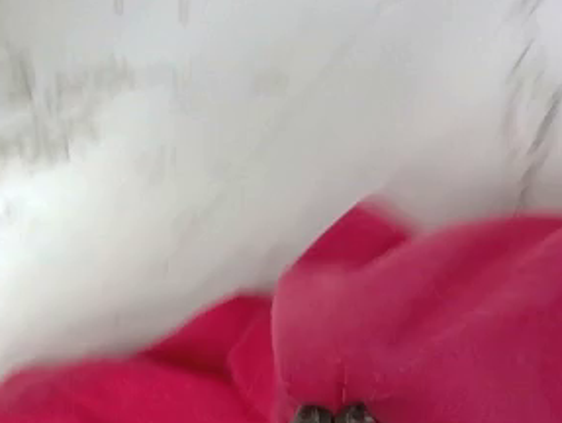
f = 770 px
Estimate how far from the lens the spot at 251,110 is.
about 11.5 inches

Now find how far the spot at 222,204 is from the spot at 253,98.
about 1.6 inches

Please give distance of the spot at 210,322 from the spot at 173,128.
about 2.8 inches

what's the real distance the spot at 55,124 to the spot at 251,110
about 2.8 inches

